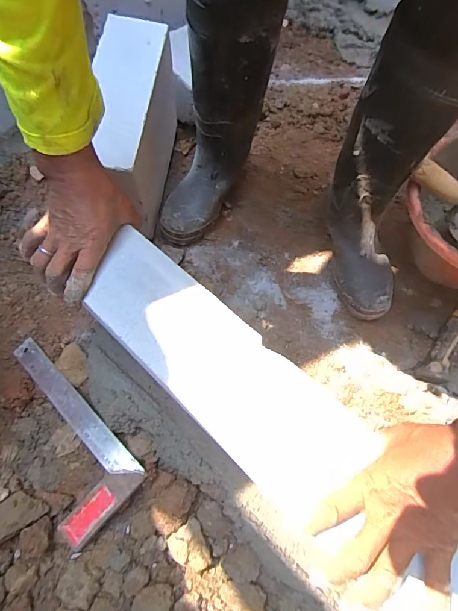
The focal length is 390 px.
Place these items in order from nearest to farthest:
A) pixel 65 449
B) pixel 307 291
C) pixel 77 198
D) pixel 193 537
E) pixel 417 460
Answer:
pixel 417 460 → pixel 77 198 → pixel 193 537 → pixel 65 449 → pixel 307 291

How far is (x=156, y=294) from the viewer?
42.1cm

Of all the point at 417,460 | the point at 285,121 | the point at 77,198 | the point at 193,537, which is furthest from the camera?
the point at 285,121

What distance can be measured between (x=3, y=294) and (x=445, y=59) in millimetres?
724

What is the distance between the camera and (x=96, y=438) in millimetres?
556

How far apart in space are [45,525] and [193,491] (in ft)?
0.635

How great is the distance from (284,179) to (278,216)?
0.350 feet

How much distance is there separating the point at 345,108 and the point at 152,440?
2.575ft

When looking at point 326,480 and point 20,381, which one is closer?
point 326,480

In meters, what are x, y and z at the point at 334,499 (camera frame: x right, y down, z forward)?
(0.084, 0.154, 0.309)

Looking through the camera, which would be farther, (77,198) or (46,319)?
(46,319)

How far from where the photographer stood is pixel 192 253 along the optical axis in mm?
702

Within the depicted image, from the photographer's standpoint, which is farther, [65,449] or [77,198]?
[65,449]

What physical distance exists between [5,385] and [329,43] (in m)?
1.033

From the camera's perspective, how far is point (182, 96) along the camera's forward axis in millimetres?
752

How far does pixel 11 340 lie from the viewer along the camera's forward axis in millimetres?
653

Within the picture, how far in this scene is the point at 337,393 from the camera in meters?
0.601

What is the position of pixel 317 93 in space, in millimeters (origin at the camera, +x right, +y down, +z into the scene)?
(202, -482, 885)

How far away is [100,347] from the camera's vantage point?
60.5 cm

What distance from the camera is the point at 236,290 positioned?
67.9 centimetres

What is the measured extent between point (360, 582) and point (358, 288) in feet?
1.381

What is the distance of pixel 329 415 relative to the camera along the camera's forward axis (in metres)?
0.588

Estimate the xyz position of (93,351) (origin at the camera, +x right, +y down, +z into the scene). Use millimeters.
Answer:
(-214, 73, 614)
